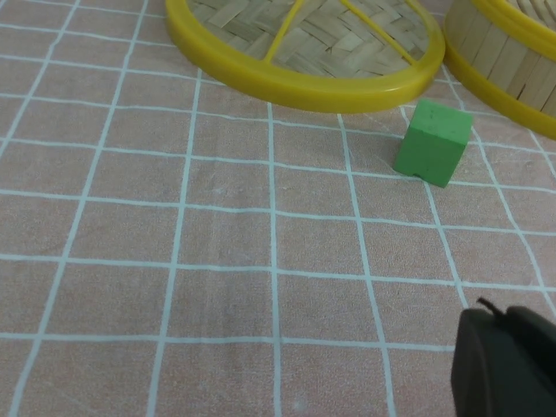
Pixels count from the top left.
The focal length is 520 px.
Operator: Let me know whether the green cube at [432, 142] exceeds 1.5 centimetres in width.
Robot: Yes
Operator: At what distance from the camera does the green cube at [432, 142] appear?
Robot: I'd say 30.4 centimetres.
